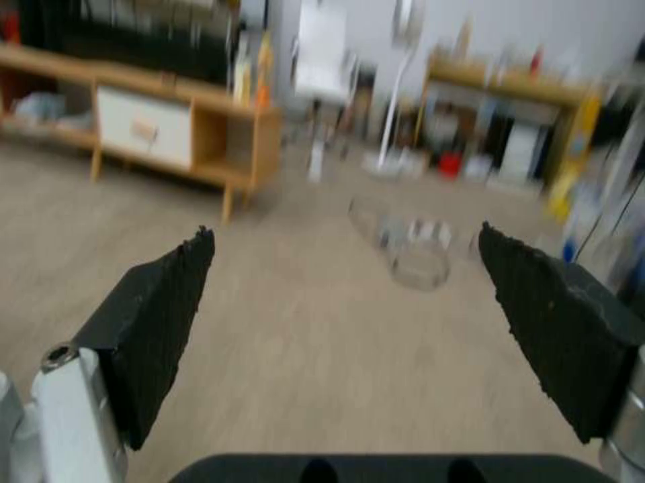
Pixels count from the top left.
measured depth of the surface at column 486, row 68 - 302 centimeters.
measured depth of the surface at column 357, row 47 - 408 centimeters.
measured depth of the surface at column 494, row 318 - 122 centimeters.
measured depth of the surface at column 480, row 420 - 83 centimeters.
